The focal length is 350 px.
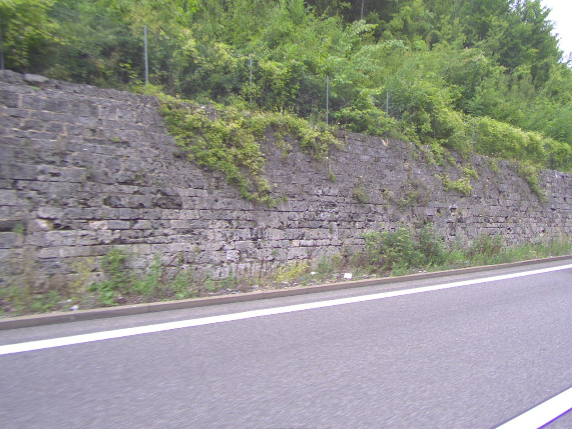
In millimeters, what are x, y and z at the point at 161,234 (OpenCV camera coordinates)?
(-2391, 366, 6762)

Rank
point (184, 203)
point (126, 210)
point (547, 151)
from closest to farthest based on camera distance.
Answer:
point (126, 210), point (184, 203), point (547, 151)

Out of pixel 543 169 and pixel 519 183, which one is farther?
pixel 543 169

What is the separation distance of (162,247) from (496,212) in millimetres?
12540

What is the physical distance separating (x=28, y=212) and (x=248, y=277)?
13.0ft

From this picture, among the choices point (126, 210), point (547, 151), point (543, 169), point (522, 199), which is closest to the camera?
point (126, 210)

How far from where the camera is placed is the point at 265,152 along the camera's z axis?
27.5 feet

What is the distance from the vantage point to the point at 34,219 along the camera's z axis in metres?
5.80

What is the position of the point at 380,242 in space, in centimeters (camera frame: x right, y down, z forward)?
(259, 75, 969)

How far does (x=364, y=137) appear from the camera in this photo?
34.5 ft

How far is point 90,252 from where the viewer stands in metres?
6.04

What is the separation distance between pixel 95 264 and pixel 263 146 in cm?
437

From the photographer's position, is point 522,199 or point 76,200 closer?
point 76,200

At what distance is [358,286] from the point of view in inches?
300

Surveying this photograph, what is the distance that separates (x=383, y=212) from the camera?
10167 mm

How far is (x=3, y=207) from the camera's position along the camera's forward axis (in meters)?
5.67

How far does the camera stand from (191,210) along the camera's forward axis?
7223mm

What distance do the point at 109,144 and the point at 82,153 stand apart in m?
0.50

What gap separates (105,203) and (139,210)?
1.92ft

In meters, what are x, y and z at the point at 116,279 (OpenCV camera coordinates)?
(-2.96, 1.08, 6.14)

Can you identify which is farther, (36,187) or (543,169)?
(543,169)

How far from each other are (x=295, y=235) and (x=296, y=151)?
211cm

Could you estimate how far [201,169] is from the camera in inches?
299
